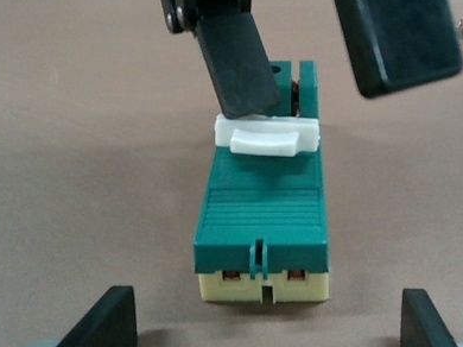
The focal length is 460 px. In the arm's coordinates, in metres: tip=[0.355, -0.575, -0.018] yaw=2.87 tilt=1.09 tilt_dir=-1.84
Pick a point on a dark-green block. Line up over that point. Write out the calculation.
Dark-green block: pixel (264, 210)
Going straight down, the gripper lands at: (268, 317)
Offset right in the image ≈ 0.000 m
Offset up in the image ≈ 0.015 m
Image right, in the arm's axes = (cos(yaw), sin(yaw)) = (cos(2.87), sin(2.87)) = (-0.963, 0.268)
Image up, in the arm's axes = (-sin(yaw), cos(yaw)) = (-0.268, -0.963)
Move = offset right × image right + offset up × image up = 0.000 × (-0.963, 0.268) + 0.015 × (-0.268, -0.963) = (-0.004, -0.014) m
New position = tip + move = (0.355, -0.575) + (-0.004, -0.014) = (0.351, -0.589) m
Length of the move = √((-0.004)² + (-0.014)²) = 0.015 m
Lined up to begin with (within 0.02 m)? 0.015 < 0.02, so yes
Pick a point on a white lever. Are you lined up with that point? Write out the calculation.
White lever: pixel (266, 135)
Going straight down, the gripper lands at: (268, 317)
Offset right in the image ≈ 0.001 m
Offset up in the image ≈ 0.039 m
Image right, in the arm's axes = (cos(yaw), sin(yaw)) = (cos(2.87), sin(2.87)) = (-0.963, 0.268)
Image up, in the arm's axes = (-sin(yaw), cos(yaw)) = (-0.268, -0.963)
Move = offset right × image right + offset up × image up = 0.001 × (-0.963, 0.268) + 0.039 × (-0.268, -0.963) = (-0.011, -0.037) m
New position = tip + move = (0.355, -0.575) + (-0.011, -0.037) = (0.344, -0.612) m
Length of the move = √((-0.011)² + (-0.037)²) = 0.039 m
Lined up (within 0.02 m)? 0.039 ≥ 0.02, so no
